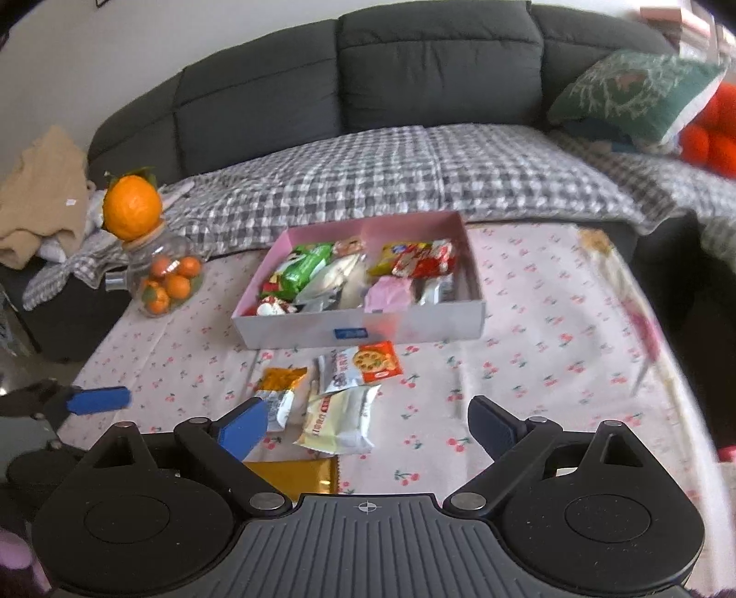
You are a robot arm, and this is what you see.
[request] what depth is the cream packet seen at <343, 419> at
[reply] 9.9 inches
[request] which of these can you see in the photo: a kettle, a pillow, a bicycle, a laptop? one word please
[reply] pillow
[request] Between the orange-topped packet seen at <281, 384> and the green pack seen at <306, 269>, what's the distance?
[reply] 5.8 inches
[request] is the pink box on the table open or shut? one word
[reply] open
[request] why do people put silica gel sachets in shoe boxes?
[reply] to soak up moisture
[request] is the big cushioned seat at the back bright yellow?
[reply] no, it's dark grey.
